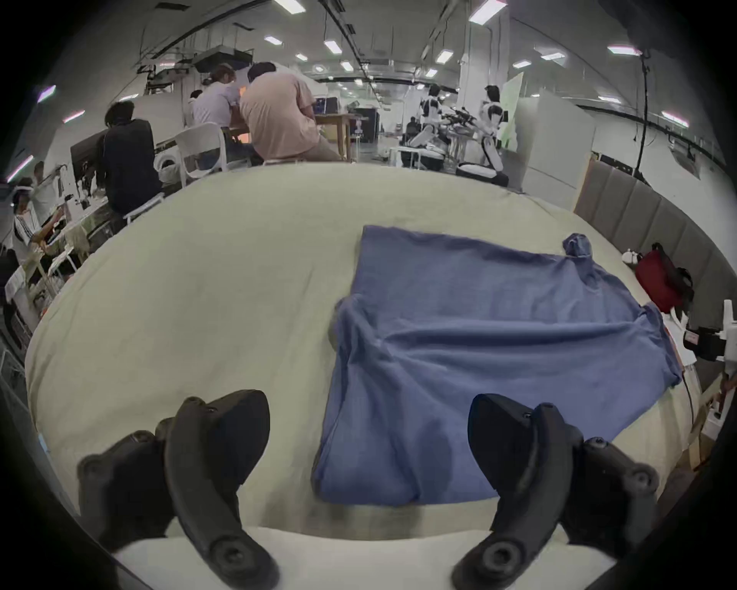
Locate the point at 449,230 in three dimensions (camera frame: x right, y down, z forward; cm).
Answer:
(14.0, -11.4, 35.5)

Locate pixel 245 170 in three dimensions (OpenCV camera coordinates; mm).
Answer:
(-536, -544, 753)

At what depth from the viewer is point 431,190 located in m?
0.549

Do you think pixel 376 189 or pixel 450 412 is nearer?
pixel 450 412

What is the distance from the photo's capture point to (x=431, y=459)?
113 mm

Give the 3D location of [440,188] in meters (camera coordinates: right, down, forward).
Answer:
(0.213, -0.320, 0.581)

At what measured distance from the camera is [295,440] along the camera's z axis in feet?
0.384

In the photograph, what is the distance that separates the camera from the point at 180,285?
0.215 meters

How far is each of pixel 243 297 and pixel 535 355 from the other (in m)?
0.306

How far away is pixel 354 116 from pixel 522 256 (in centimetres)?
180.2

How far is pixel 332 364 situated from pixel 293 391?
0.121 feet

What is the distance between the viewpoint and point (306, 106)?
0.911m

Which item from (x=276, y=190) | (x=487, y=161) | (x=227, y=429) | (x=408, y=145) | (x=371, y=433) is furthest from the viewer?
(x=408, y=145)

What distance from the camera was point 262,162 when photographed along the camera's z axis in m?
1.233

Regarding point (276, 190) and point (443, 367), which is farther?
point (276, 190)

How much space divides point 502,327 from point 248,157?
1.856m

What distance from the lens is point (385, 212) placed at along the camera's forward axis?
1.271ft

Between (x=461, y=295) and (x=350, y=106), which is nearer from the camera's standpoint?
(x=461, y=295)

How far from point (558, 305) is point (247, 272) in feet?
1.350

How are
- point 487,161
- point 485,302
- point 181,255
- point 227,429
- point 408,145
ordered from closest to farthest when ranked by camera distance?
point 227,429 → point 485,302 → point 181,255 → point 487,161 → point 408,145

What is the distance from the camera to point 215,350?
0.158 meters

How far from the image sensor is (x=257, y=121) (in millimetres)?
891

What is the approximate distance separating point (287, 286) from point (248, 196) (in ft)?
1.309
